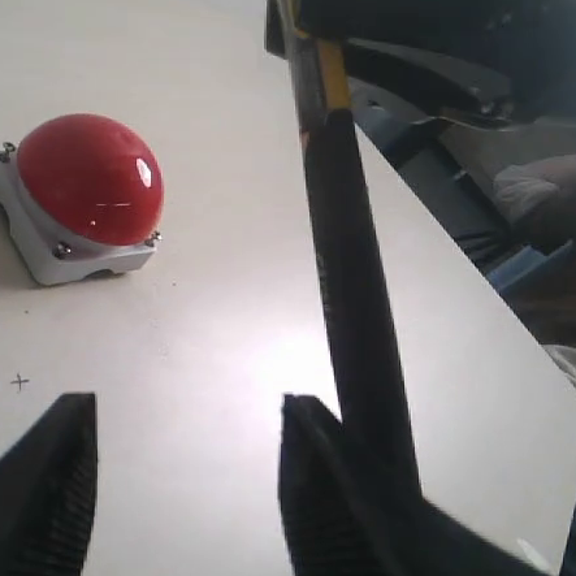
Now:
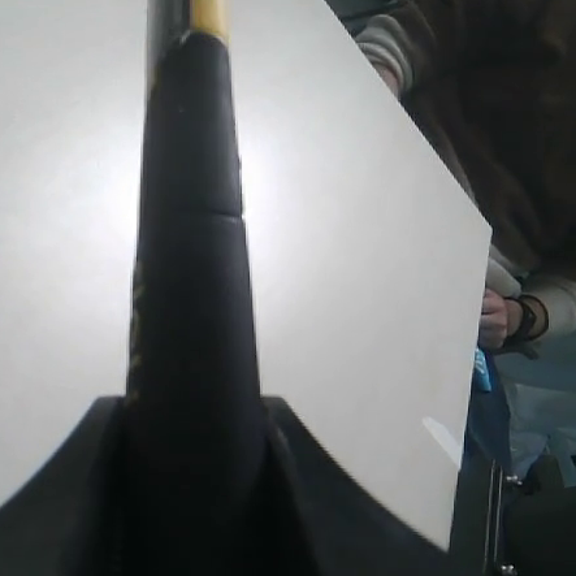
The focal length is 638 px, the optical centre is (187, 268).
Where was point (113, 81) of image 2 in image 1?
[272, 246]
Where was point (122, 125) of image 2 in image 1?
[277, 273]
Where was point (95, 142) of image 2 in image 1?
[260, 279]
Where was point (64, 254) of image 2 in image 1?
[241, 340]
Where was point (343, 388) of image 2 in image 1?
[442, 488]
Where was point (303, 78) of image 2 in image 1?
[411, 264]
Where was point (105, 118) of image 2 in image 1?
[267, 267]
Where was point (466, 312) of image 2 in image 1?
[565, 472]
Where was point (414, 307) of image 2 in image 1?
[511, 451]
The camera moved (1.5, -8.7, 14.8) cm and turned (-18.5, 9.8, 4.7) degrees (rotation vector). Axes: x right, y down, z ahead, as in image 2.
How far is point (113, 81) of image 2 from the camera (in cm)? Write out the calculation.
Same point in image 1: (272, 246)
Lens distortion: small
Without the rotation = (272, 246) rotated by (18.5, -9.8, -4.7) degrees = (152, 28)
Disparity in y = 28 − 81 = -53 px
Pixels from centre = 28 − 268 = -240 px
Depth = (focal length × move down − pixels from centre × move ahead) ÷ disparity = (638 × (-8.7) − (-240) × 14.8) ÷ (-53) = (-5550.6 − (-3552)) ÷ (-53) = -1998.6 ÷ (-53) = 37.7 cm
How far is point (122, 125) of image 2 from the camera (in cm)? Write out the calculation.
Same point in image 1: (277, 273)
Lens distortion: small
Without the rotation = (277, 273) rotated by (18.5, -9.8, -4.7) degrees = (160, 57)
Disparity in y = 57 − 125 = -68 px
Pixels from centre = 57 − 268 = -211 px
Depth = (focal length × move down − pixels from centre × move ahead) ÷ disparity = (638 × (-8.7) − (-211) × 14.8) ÷ (-68) = (-5550.6 − (-3122.8)) ÷ (-68) = -2427.8 ÷ (-68) = 35.7 cm
